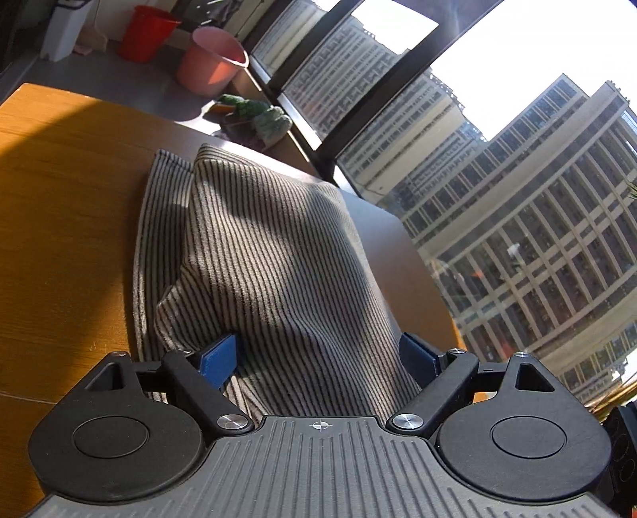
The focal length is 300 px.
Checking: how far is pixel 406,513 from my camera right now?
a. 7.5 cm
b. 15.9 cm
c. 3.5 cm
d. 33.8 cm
c
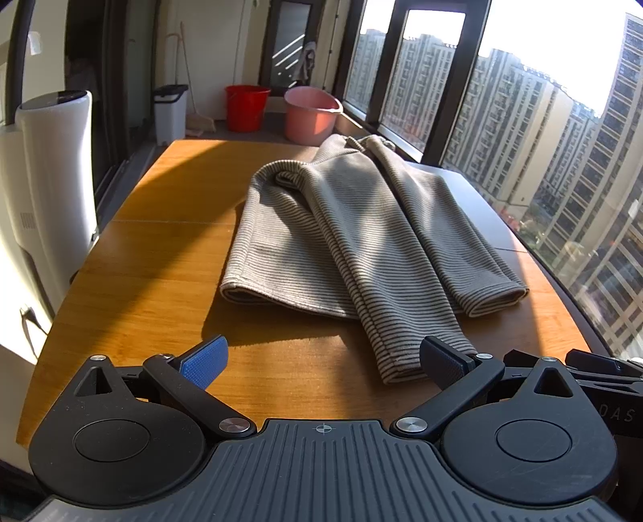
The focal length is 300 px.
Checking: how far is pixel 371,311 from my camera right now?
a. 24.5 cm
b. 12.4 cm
a
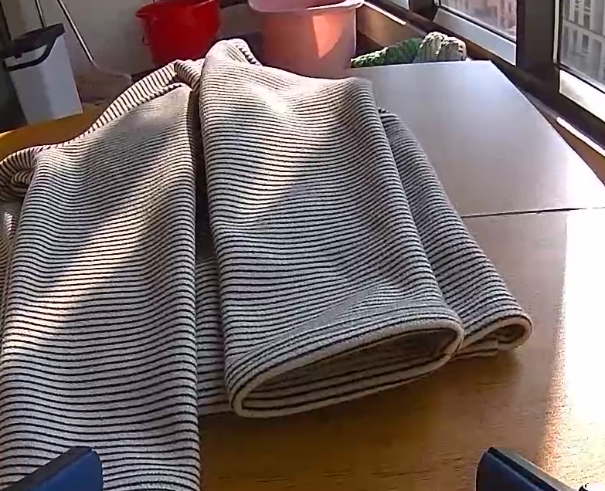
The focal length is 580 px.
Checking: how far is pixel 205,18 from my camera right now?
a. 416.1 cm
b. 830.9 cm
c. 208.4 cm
c
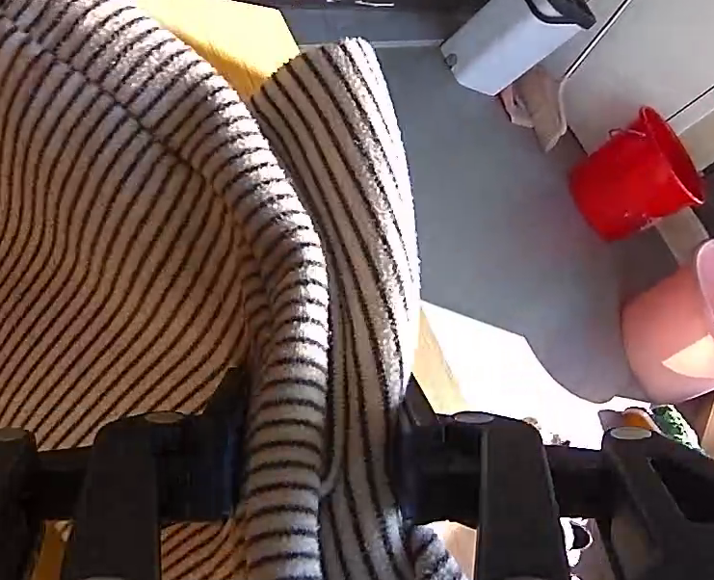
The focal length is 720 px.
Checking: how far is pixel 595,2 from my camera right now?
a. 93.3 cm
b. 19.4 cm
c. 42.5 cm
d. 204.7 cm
d
